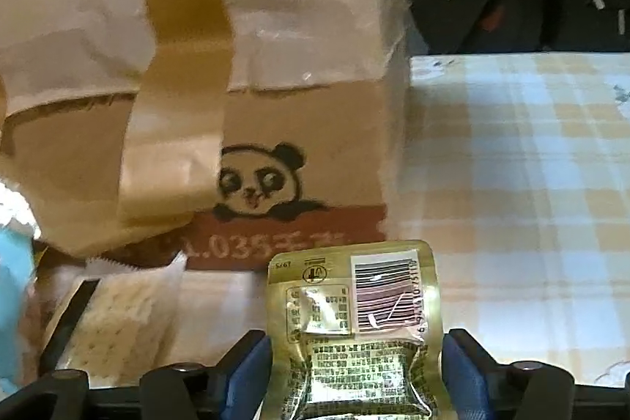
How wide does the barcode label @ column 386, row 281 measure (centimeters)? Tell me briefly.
The barcode label @ column 386, row 281: about 1.7 centimeters.
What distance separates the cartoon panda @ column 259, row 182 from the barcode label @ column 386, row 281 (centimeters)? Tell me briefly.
8.4 centimeters or so.
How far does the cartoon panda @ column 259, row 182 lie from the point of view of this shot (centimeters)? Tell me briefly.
Estimated at 20.4 centimeters.
